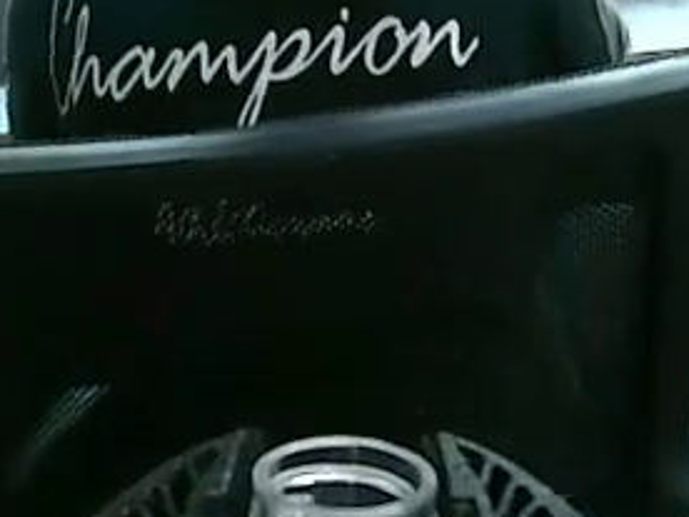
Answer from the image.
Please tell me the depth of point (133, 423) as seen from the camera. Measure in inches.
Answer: About 21.6 in.
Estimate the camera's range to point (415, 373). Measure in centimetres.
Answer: It's roughly 51.4 cm from the lens.
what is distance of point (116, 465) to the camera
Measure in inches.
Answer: 22.2 in or so.
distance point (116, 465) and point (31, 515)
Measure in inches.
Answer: Around 2.5 in, point to point.
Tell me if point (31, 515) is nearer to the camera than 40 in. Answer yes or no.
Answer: yes
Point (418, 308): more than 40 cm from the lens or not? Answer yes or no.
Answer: yes
